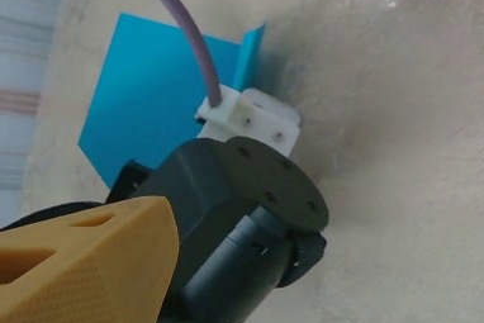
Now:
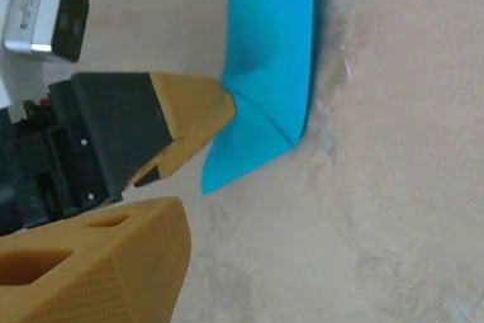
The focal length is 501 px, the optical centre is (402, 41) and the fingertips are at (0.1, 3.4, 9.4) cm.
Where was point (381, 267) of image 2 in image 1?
out of view
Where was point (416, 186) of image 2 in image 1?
[378, 254]
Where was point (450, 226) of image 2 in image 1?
[402, 285]
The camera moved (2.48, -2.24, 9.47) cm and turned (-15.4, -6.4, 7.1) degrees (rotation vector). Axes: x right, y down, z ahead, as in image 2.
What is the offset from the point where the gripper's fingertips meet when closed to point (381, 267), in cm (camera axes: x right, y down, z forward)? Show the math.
Match in image 1: out of view, so can't triangulate
Depth ≈ 24.1 cm
Right of the camera = (x − centre x) × depth / focal length = (381 − 402) × 24.1 / 501 = -1.0 cm
Down from the camera = (y − centre y) × depth / focal length = (267 − 41) × 24.1 / 501 = 10.9 cm
From the fingertips = (right, down, depth) − fingertips = (-1.0, 10.9, 24.1) − (0.1, 3.4, 9.4) = (-1.1, 7.5, 14.7) cm
Is that point where the fingertips would close? no
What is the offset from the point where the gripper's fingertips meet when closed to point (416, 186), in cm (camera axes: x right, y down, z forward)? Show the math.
Match in image 1: (378, 254)
Lens distortion: small
Without the rotation = (378, 254) rotated by (15.4, 6.4, -7.1) degrees = (451, 107)
Disparity in y = 107 − 186 = -79 px
Pixels from centre = 107 − 41 = 66 px
Depth = (focal length × move down − pixels from centre × move ahead) / disparity = (501 × (-2.24) − 66 × 9.47) / (-79) = (-1122.24 − 625.02) / (-79) = -1747.26 / (-79) = 22.1 cm
Right of the camera = (x − centre x) × depth / focal length = (416 − 402) × 22.1 / 501 = 0.6 cm
Down from the camera = (y − centre y) × depth / focal length = (186 − 41) × 22.1 / 501 = 6.4 cm
From the fingertips = (right, down, depth) − fingertips = (0.6, 6.4, 22.1) − (0.1, 3.4, 9.4) = (0.5, 3.0, 12.7) cm
Is that point where the fingertips would close? no
